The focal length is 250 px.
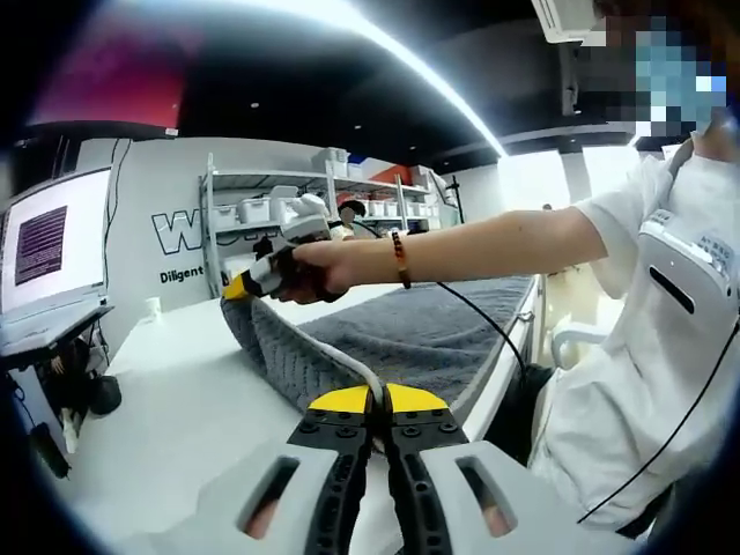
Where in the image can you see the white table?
(174, 405)

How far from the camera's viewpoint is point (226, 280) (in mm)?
2153

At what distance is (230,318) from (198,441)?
0.206m

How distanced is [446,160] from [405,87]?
293.8cm

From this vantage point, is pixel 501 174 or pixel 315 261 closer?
pixel 315 261

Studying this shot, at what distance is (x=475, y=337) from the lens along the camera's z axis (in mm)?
270

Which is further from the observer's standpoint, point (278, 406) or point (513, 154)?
point (513, 154)

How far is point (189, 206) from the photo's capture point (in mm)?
2061

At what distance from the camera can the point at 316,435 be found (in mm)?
67

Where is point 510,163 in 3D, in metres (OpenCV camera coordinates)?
(3.089, -2.571, 4.493)

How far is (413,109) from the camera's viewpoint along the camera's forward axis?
287.7cm

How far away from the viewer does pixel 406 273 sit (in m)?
0.273

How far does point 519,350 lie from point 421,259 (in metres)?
0.164

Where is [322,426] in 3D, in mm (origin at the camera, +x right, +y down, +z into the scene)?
(-18, 52, 73)

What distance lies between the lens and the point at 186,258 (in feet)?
6.801

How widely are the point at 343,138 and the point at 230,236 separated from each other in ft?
7.402

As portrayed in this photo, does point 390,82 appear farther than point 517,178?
No

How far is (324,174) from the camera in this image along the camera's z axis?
9.148ft
